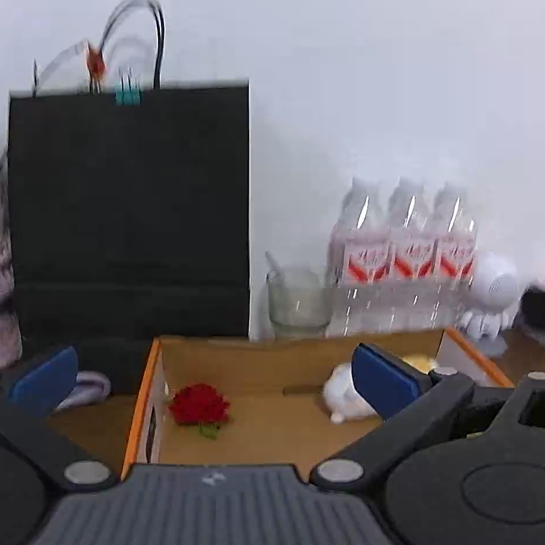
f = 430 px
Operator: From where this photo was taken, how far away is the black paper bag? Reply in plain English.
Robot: The estimated depth of the black paper bag from the camera is 41.2 cm.
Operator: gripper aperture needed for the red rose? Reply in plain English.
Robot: The red rose has a width of 5.8 cm.
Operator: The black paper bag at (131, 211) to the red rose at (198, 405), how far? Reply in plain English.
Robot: Going straight from the black paper bag to the red rose covers 19.7 cm.
